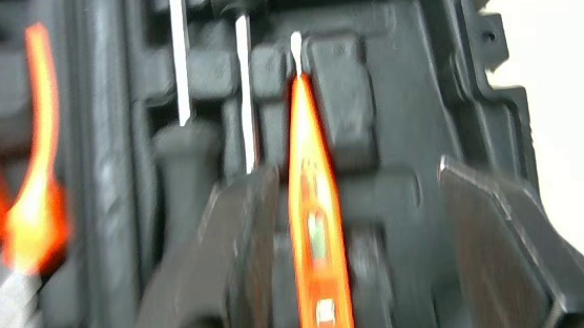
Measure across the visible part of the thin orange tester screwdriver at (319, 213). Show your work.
True size ~ 1.8 cm
Opposite edges: (288, 216), (340, 211)
Size in the image = sqrt((340 - 288)**2 + (216 - 211)**2) = 52 px
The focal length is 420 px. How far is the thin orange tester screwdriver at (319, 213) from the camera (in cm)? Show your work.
Distance = focal length * true size / size in the image = 420 * 1.8 / 52 = 14.5 cm
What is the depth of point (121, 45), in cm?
14.7
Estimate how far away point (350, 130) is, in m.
0.15
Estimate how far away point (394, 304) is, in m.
0.15
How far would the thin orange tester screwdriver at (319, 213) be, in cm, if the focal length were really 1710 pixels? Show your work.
Distance = focal length * true size / size in the image = 1710 * 1.8 / 52 = 59.2 cm
